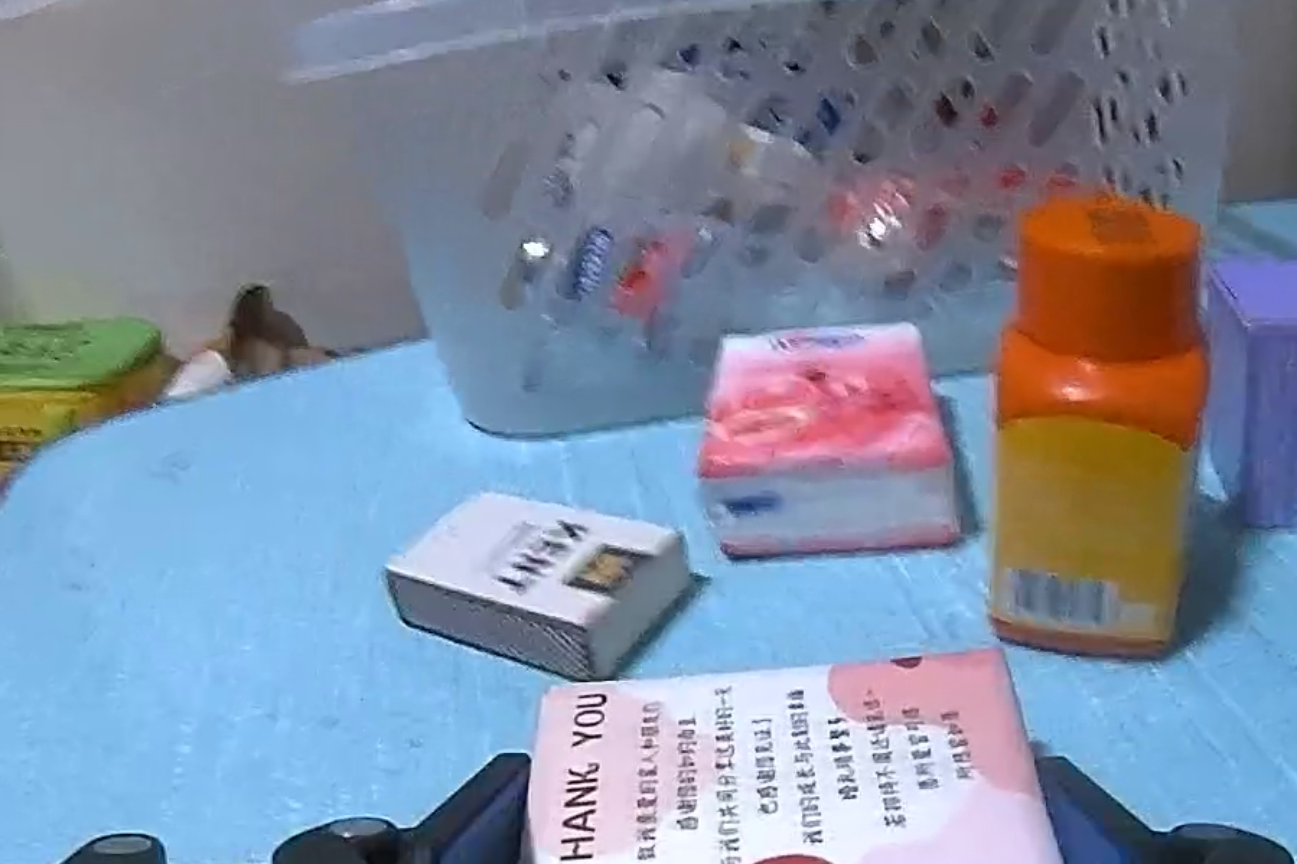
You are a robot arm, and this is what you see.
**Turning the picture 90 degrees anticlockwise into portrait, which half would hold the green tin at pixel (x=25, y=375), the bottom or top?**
bottom

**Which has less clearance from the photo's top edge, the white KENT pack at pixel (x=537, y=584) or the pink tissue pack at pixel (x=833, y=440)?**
the pink tissue pack

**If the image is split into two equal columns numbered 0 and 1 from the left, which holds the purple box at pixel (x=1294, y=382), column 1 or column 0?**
column 1

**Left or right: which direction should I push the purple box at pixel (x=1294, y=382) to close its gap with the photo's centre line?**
left

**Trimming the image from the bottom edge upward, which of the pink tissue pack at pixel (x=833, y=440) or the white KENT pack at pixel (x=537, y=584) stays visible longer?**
the pink tissue pack

